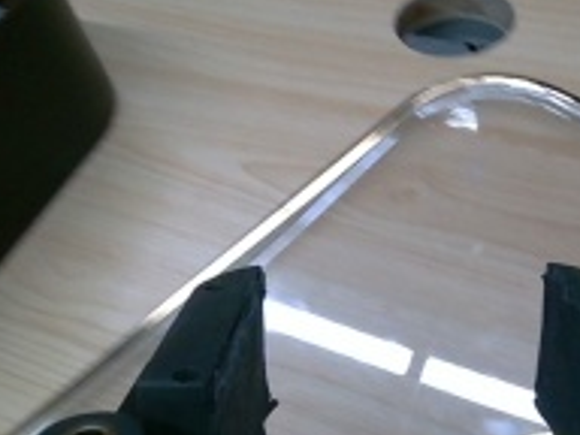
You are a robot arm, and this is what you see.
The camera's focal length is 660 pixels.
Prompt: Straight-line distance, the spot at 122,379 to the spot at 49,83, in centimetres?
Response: Around 11.1 cm.

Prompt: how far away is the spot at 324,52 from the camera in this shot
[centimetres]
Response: Around 28.1 cm.

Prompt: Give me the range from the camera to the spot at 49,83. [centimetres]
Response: Around 24.4 cm.

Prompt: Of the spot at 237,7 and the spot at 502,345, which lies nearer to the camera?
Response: The spot at 502,345.

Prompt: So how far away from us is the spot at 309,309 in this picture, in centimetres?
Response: Around 20.3 cm.

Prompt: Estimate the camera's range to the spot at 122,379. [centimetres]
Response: Around 20.1 cm.

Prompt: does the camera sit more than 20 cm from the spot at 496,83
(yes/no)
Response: Yes.

